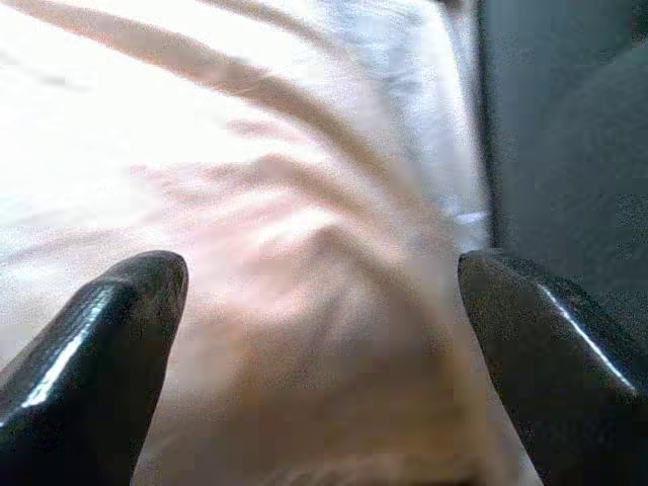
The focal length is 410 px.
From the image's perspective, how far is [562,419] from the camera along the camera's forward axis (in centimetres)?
6.6

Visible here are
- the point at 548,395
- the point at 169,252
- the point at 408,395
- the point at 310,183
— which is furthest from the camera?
the point at 310,183

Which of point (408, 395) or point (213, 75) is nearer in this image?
point (408, 395)

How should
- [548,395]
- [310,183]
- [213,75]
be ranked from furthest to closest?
[213,75] → [310,183] → [548,395]

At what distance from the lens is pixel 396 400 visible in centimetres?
15.4

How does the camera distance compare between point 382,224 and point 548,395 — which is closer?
point 548,395

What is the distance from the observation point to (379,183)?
0.19m

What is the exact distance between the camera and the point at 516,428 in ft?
0.26

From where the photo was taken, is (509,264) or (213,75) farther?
(213,75)

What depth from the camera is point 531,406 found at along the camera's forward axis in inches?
2.91

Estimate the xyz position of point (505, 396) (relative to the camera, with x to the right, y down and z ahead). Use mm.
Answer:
(38, 33, 83)

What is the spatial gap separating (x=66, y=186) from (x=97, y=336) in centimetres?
16.8

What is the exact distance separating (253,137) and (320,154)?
0.04 meters

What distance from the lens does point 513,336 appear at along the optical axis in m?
0.08

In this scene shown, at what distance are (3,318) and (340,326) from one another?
0.14 metres

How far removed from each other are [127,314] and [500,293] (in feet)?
0.24

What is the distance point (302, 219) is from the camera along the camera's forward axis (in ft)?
0.58

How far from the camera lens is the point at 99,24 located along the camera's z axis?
0.28 metres

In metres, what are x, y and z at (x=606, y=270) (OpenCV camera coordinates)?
(0.120, 0.015, 0.169)

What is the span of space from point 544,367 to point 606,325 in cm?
1.3

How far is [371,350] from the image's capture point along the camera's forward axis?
15.6 cm

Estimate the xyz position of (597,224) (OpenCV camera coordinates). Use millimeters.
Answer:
(126, -6, 184)

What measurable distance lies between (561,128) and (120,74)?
0.27 meters
